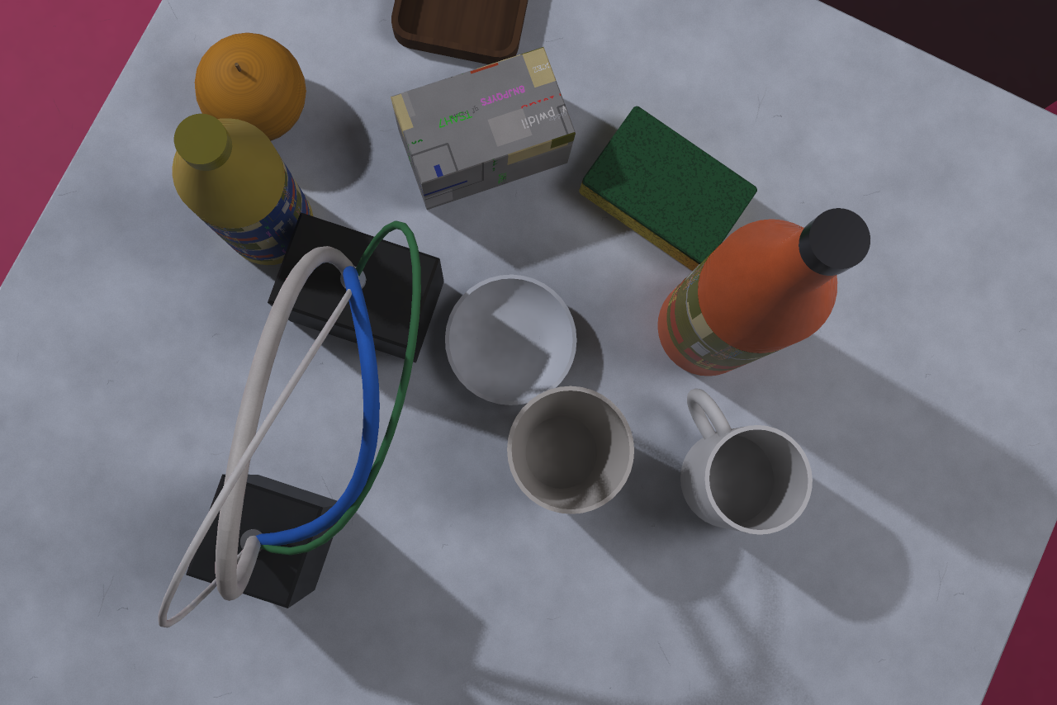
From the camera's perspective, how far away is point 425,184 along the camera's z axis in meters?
0.740

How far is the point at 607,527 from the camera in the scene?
78.6 centimetres

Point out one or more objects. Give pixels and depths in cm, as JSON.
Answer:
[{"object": "sponge", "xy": [666, 189], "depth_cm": 78.5}, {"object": "cup", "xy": [571, 450], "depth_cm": 78.8}]

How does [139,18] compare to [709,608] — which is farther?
[139,18]

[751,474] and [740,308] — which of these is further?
[751,474]

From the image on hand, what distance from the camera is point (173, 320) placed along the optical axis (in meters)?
0.790

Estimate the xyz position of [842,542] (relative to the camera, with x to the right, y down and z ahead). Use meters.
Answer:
(0.236, 0.143, 0.793)

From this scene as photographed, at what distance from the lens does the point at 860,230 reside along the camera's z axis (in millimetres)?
510

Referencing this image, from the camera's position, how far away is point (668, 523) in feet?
2.587

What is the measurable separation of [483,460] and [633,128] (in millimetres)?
272

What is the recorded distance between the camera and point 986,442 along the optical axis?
0.807 m

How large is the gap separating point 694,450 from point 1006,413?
248mm

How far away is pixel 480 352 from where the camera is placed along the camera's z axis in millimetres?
793

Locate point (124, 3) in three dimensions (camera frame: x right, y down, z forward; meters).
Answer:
(-0.617, -0.532, 1.612)

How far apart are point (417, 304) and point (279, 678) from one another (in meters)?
0.350

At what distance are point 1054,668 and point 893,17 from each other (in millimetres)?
978

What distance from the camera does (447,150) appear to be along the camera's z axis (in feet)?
2.424

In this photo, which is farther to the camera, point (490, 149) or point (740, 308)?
point (490, 149)
